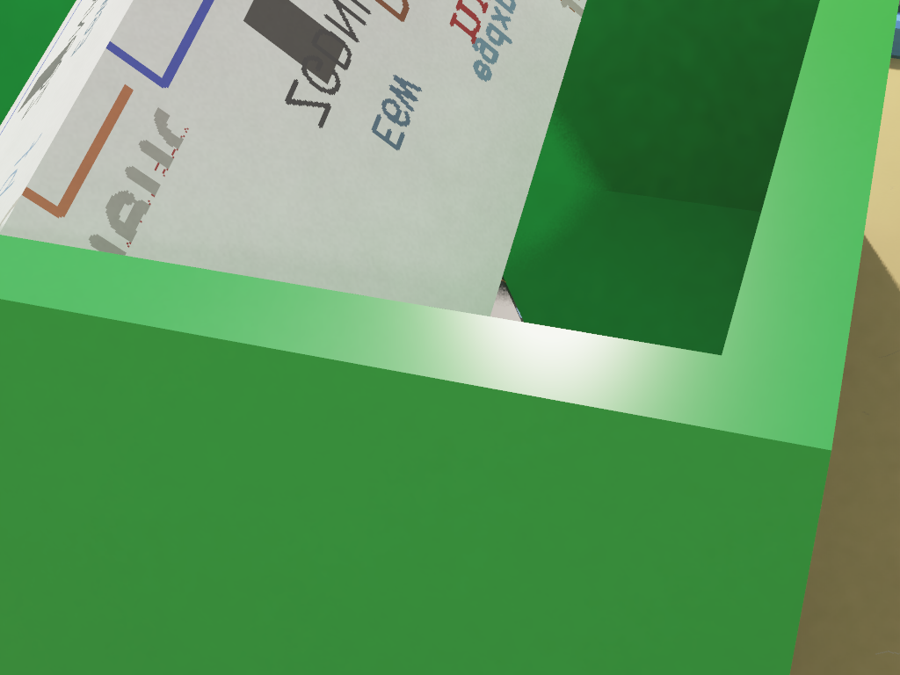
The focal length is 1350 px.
sensor-to-point at (62,201) distance	0.177 metres
camera range to the point at (71,347)	0.145 metres
depth of the point at (204,375)	0.141 metres
the point at (837,277) distance to camera	0.144 metres
